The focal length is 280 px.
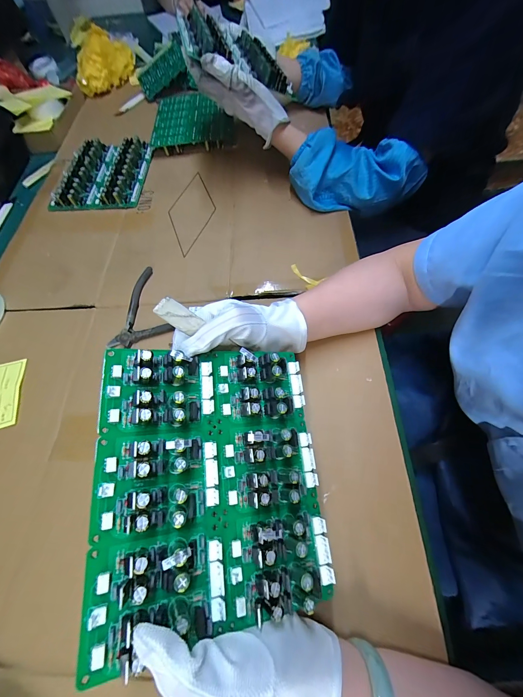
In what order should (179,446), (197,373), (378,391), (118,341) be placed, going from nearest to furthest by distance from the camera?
(179,446), (197,373), (378,391), (118,341)

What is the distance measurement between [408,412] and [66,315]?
0.541 metres

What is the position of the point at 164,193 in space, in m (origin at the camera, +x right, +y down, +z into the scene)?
(-0.190, -0.304, 0.543)

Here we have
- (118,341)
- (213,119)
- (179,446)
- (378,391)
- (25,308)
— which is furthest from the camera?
(213,119)

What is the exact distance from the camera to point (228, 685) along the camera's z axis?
0.517ft

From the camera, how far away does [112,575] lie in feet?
0.597

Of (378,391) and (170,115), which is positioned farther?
(170,115)

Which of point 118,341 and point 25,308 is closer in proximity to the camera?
point 118,341

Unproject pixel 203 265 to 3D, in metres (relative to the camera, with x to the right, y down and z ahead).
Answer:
(-0.094, -0.135, 0.451)

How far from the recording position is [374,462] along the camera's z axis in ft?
1.056

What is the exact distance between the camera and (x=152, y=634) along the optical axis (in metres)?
0.156

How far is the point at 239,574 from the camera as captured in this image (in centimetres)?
20.6

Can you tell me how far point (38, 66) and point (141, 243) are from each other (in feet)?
2.835

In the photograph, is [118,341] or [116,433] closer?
[116,433]

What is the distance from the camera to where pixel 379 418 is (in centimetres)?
33.5

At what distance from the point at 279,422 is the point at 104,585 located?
0.545 ft

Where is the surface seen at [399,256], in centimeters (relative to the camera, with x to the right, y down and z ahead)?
(17.8, -11.9, 35.8)

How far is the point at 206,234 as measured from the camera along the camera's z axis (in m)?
0.486

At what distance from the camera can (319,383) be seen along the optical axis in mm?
353

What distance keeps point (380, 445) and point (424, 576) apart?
0.121 metres

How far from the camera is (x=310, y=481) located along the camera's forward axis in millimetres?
248

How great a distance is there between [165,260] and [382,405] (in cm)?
39.3

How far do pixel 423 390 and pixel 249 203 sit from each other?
1.424ft
